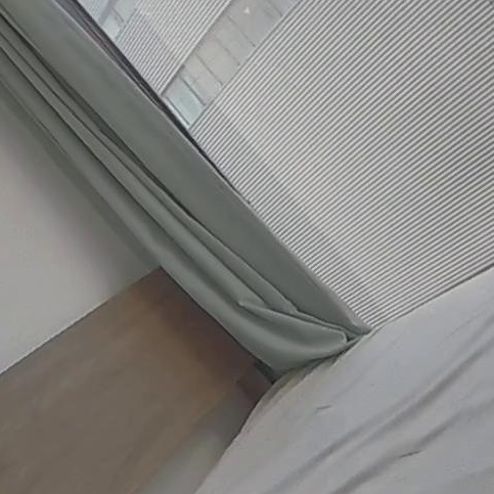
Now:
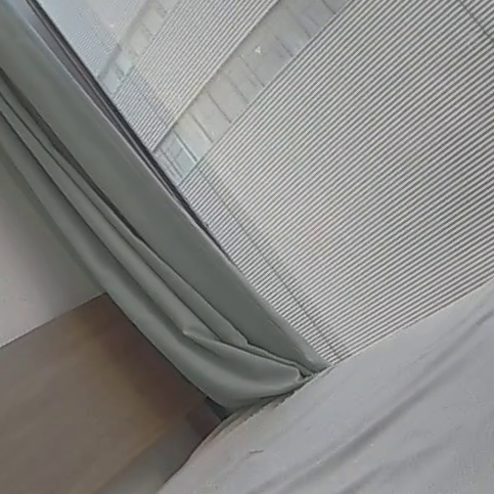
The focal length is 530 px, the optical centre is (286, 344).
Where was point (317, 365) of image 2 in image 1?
[361, 328]
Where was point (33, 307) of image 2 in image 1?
[94, 285]
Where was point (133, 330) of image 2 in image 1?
[185, 302]
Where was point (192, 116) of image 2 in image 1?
[234, 100]
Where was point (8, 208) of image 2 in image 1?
[56, 192]
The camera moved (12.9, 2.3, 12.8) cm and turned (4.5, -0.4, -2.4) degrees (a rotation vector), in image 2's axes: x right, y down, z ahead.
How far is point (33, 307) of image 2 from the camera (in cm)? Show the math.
Match in image 1: (94, 285)
Lens distortion: too large to triangulate
Depth ≈ 126.9 cm
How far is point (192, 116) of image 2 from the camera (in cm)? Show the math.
Match in image 1: (234, 100)
Lens distortion: too large to triangulate
Depth ≈ 124.9 cm
